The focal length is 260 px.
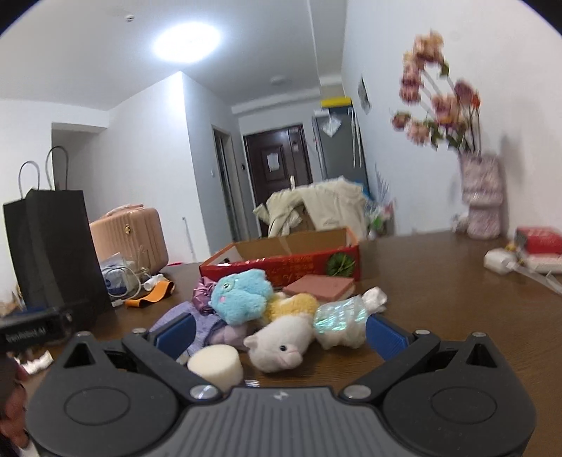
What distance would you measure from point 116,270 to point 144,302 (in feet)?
0.624

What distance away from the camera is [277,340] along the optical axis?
0.877 ft

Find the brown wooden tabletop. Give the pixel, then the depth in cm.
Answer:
[439,292], 36.7 cm

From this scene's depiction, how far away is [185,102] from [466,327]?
3.323 metres

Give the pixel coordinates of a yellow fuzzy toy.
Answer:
(293, 306)

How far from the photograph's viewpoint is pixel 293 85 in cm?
370.8

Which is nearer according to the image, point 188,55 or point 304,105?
point 188,55

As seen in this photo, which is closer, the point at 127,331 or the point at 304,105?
the point at 127,331

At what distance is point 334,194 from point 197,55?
2494 mm

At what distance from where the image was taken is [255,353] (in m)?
0.264

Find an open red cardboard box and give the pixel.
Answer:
[292,267]

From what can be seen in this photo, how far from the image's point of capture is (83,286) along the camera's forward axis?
1.555ft

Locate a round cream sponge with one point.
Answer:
[217,364]

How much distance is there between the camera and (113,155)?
287.1 cm

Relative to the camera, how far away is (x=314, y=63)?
2.931 meters

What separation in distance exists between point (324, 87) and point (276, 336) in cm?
398.1

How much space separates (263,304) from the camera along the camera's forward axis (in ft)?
1.067

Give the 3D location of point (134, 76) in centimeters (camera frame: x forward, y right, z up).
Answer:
(216.6, -175.4, 210.0)

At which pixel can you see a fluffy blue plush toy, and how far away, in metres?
[242,295], 0.331 metres

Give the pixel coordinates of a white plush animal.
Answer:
(281, 346)

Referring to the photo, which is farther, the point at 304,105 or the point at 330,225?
the point at 304,105

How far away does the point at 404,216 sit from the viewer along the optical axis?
1687 millimetres

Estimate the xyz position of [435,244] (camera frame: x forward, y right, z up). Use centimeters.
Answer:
(60.9, 40.3, 2.7)
